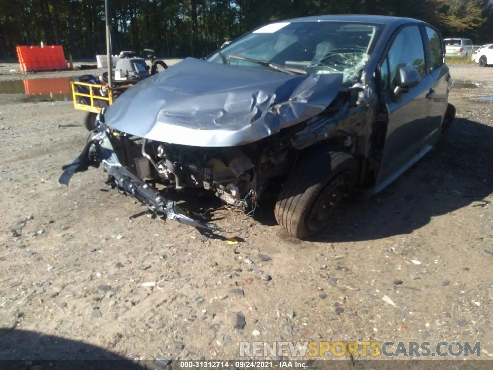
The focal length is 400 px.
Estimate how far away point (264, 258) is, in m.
3.25
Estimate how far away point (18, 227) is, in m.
3.69
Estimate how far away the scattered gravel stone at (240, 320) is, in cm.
255.5
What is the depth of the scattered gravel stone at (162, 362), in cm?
225.6
